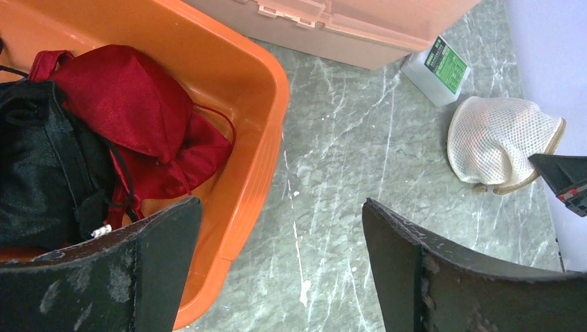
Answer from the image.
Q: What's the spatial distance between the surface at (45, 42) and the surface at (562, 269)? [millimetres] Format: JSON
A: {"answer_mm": 964}
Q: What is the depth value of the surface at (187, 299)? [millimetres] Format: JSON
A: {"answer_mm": 259}
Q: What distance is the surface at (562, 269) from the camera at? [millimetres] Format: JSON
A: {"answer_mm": 628}
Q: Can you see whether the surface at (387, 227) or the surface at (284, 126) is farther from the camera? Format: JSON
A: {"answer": "surface at (284, 126)"}
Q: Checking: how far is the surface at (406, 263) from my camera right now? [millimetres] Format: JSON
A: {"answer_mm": 91}
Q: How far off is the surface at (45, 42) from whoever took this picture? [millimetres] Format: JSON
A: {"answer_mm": 323}
